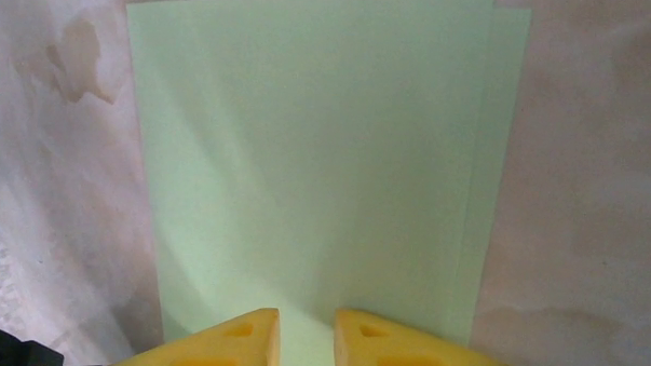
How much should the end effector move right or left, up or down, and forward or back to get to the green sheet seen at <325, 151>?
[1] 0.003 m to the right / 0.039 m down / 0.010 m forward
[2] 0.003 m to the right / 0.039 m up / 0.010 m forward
2
